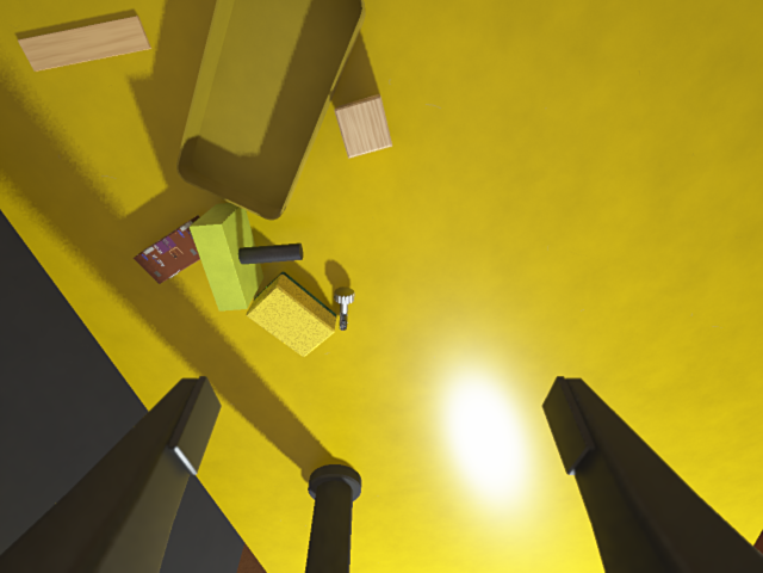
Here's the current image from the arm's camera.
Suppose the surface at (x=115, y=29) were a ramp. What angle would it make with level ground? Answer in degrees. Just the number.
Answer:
0
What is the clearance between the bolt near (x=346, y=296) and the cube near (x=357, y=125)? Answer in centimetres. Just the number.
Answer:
15.7
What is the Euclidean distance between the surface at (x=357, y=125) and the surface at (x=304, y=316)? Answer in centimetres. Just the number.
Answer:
21.3
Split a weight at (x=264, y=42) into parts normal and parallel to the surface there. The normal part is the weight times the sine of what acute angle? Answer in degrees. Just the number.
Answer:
90
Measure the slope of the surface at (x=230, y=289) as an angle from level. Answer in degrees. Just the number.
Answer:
0
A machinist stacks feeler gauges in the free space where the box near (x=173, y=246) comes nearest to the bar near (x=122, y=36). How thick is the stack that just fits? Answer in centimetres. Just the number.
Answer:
14.9
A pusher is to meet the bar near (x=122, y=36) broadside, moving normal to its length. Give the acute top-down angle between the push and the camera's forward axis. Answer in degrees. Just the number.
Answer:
9
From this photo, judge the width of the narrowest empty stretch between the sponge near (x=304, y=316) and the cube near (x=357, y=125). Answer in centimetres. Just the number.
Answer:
15.9
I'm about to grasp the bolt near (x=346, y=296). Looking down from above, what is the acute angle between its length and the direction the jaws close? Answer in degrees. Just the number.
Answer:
85
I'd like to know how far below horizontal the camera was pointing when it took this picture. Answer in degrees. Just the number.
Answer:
60
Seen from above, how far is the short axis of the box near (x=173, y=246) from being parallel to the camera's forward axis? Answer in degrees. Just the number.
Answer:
30
